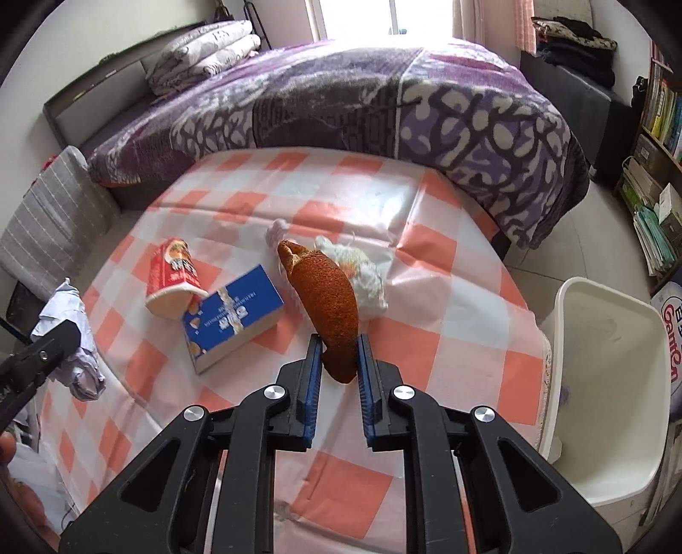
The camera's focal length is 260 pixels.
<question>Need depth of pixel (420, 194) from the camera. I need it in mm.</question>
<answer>Roughly 285 millimetres.</answer>
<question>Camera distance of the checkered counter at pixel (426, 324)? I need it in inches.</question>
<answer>Roughly 7.7 inches.</answer>
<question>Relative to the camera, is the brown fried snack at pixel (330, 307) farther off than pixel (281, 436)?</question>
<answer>Yes.</answer>
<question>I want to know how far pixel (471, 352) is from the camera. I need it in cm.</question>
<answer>Roughly 17.7 centimetres.</answer>
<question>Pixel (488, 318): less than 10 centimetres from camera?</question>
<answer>No.</answer>
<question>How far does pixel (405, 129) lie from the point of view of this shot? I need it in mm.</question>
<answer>Roughly 325 millimetres.</answer>
